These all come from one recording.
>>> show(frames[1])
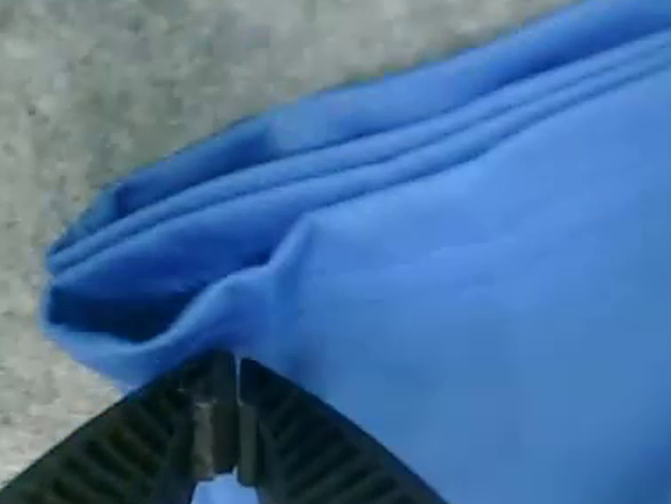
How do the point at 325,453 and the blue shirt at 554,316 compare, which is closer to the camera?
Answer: point at 325,453
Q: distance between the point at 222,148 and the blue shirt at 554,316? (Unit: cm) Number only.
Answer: 6.0
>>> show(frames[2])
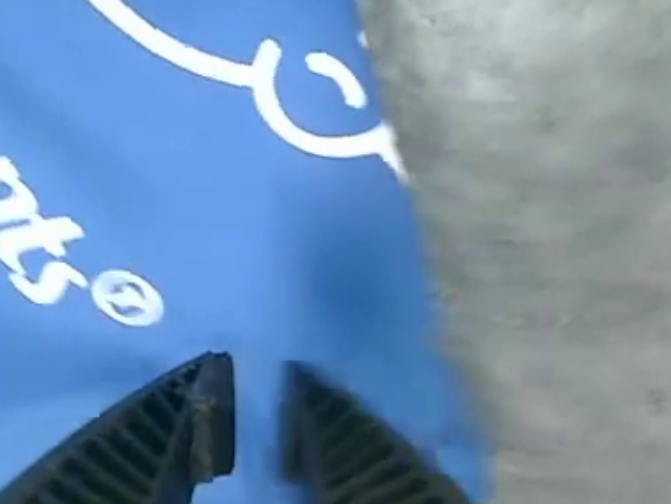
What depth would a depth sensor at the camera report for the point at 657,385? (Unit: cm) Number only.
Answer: 20.0
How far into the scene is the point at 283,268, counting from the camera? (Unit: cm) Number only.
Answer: 17.0
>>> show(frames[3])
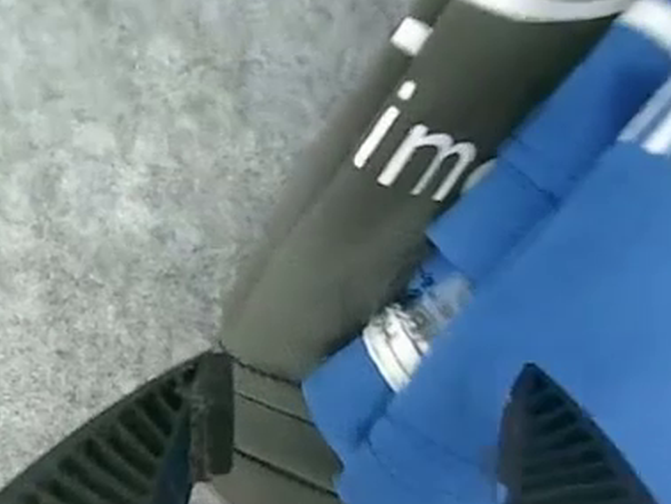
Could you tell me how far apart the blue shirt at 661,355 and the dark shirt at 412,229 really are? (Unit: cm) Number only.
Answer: 4.7
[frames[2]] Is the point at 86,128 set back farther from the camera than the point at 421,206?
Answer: no
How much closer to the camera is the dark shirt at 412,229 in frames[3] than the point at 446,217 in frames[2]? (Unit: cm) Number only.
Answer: 3.1
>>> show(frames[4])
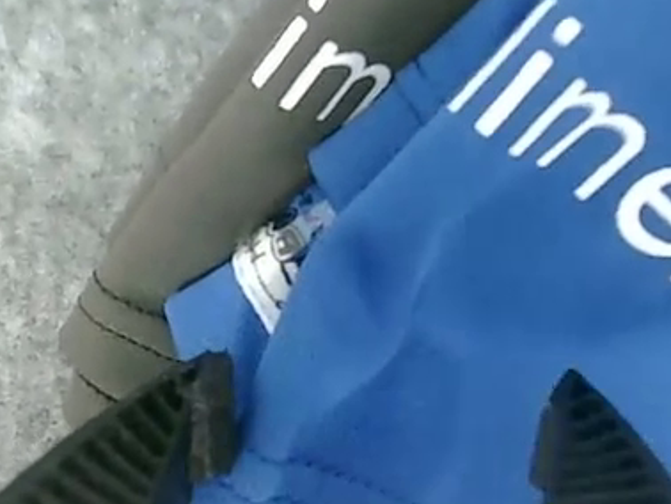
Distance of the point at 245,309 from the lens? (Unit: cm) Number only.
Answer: 13.5
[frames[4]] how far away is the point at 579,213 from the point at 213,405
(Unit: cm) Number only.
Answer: 6.2
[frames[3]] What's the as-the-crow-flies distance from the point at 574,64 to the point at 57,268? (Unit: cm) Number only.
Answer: 12.0
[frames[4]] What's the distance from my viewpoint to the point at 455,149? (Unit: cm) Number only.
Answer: 12.1
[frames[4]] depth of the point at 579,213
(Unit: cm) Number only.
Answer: 12.2
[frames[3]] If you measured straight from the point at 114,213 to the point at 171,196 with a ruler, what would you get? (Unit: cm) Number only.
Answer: 1.4
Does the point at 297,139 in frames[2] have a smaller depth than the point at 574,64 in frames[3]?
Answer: no
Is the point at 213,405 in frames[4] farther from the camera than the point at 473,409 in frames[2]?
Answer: no
